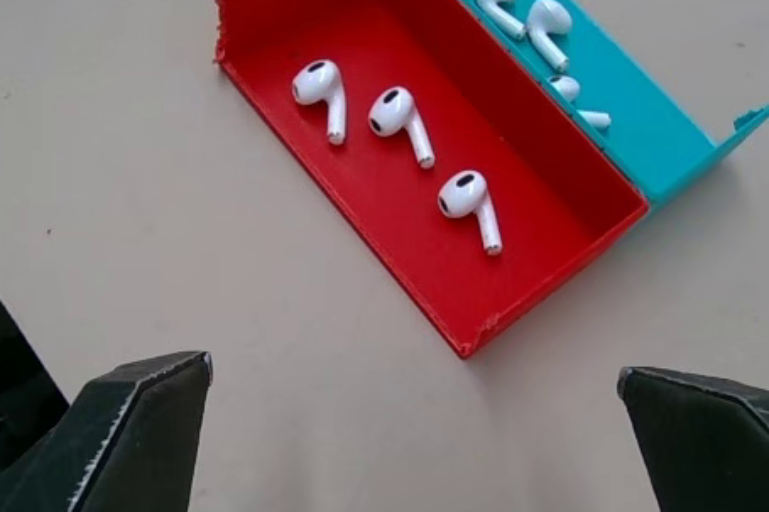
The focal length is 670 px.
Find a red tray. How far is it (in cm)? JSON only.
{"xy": [352, 0], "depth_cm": 26.8}
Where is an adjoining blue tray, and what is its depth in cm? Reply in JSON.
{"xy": [659, 149], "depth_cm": 26.7}
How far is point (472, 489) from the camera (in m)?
0.212
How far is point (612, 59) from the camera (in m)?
0.282
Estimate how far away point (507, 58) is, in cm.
23.4
